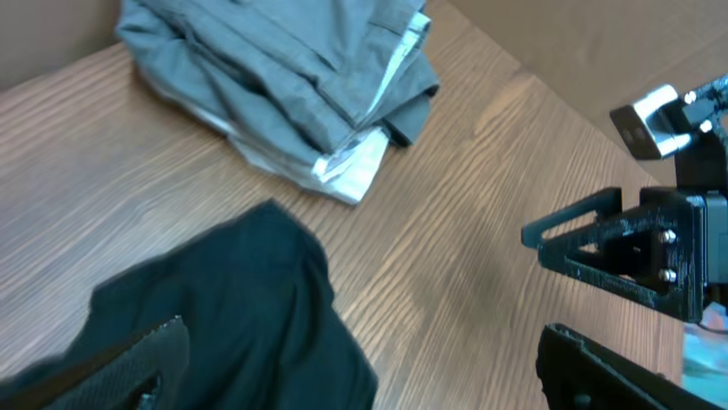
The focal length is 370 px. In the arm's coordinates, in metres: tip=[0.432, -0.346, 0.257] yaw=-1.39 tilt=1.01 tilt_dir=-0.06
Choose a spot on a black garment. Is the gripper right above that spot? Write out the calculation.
Black garment: at (276, 358)
Spot straight below the gripper: (253, 385)
Error right in the picture: about 0.015 m
Error up in the picture: about 0.021 m
Picture right, in the arm's axes = (cos(yaw), sin(yaw)) = (cos(-1.39), sin(-1.39)) = (0.180, -0.984)
Picture up, in the arm's axes = (-sin(yaw), cos(yaw)) = (0.984, 0.180)
Move = error right * picture right + error up * picture up = 0.015 * (0.180, -0.984) + 0.021 * (0.984, 0.180) = (0.023, -0.011) m
New position = tip + move = (0.432, -0.346) + (0.023, -0.011) = (0.455, -0.357) m
Length of the move = sqrt(0.023^2 + (-0.011)^2) = 0.025 m
Lined up (within 0.02 m)? 0.025 >= 0.02, so no
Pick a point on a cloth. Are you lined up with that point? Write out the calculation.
Cloth: at (299, 73)
Spot straight below the gripper: (253, 385)
Error right in the picture: about -0.009 m (measured parallel to the ground, though from here the point appears right of the landing spot)
Error up in the picture: about 0.254 m
Picture right, in the arm's axes = (cos(yaw), sin(yaw)) = (cos(-1.39), sin(-1.39)) = (0.180, -0.984)
Picture up, in the arm's axes = (-sin(yaw), cos(yaw)) = (0.984, 0.180)
Move = error right * picture right + error up * picture up = -0.009 * (0.180, -0.984) + 0.254 * (0.984, 0.180) = (0.248, 0.055) m
New position = tip + move = (0.432, -0.346) + (0.248, 0.055) = (0.680, -0.291) m
Length of the move = sqrt(0.248^2 + 0.055^2) = 0.254 m
Lined up (within 0.02 m)? 0.254 >= 0.02, so no
